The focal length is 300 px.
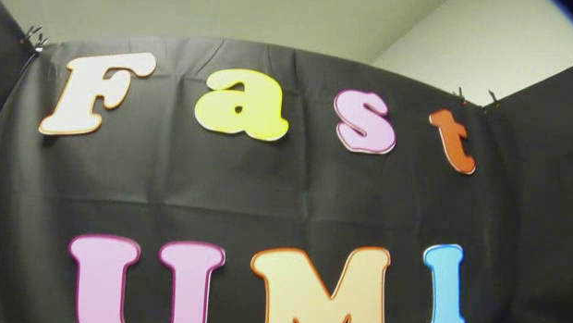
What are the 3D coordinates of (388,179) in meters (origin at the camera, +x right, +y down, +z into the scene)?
(0.271, 0.040, 0.740)

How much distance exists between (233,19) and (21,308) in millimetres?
2228

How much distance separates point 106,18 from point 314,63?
1.698 meters

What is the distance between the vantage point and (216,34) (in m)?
2.040

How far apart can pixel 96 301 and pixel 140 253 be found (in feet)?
0.466

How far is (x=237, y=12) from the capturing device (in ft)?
6.164

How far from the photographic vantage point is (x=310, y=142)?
0.732m

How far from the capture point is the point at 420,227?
69.7 cm

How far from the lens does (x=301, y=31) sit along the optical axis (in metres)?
2.120

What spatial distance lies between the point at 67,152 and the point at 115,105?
0.176 metres

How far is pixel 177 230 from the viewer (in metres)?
0.507

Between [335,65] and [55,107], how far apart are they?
32.82 inches

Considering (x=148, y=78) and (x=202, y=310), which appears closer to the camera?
(x=202, y=310)

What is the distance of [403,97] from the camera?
0.925 metres

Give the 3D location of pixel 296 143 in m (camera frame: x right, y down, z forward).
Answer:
(0.025, -0.049, 0.714)

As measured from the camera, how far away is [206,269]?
485 mm

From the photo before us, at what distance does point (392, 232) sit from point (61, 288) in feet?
2.463

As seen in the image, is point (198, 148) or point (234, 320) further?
point (198, 148)

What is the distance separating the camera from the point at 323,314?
1.713ft

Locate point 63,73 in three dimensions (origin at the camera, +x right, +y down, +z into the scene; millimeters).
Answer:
(-593, -329, 625)
